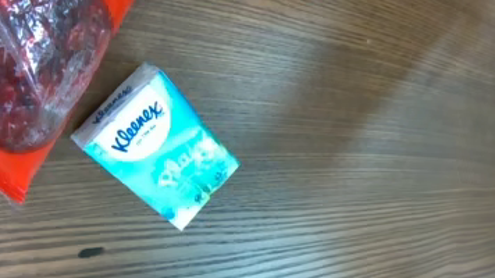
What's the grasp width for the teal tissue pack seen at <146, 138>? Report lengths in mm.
roughly 49 millimetres
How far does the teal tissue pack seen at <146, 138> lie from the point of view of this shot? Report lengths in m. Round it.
It's about 0.21 metres away.
